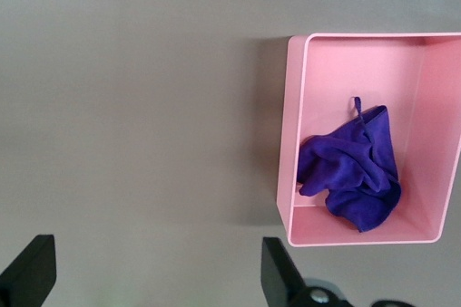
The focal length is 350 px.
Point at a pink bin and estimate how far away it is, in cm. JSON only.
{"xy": [416, 74], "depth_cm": 56.9}
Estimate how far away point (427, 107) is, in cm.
55.7
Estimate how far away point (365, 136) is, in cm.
56.9
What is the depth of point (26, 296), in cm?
12.2
